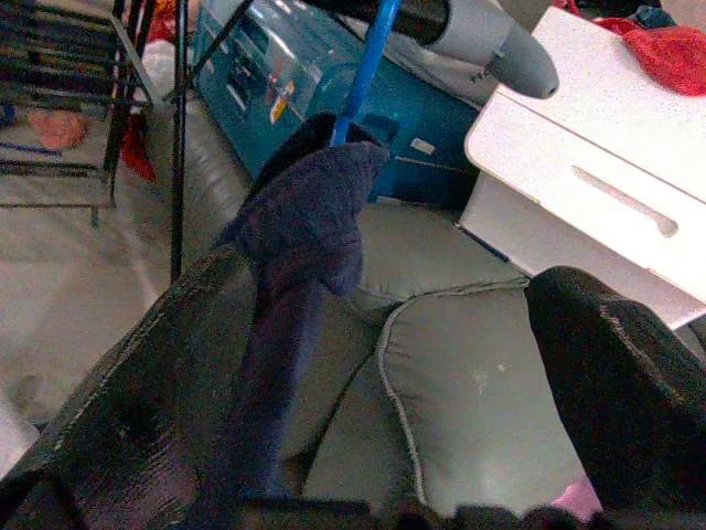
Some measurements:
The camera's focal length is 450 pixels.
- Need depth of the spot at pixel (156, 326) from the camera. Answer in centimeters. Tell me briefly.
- From where the picture was taken, the spot at pixel (156, 326) is about 6.8 centimeters away.
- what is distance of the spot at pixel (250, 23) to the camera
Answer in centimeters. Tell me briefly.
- Looking through the camera, the spot at pixel (250, 23) is about 71.8 centimeters away.
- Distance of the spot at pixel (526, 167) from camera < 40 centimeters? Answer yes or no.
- No
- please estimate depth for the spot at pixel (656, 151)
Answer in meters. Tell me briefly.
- The spot at pixel (656, 151) is at a depth of 0.496 meters.
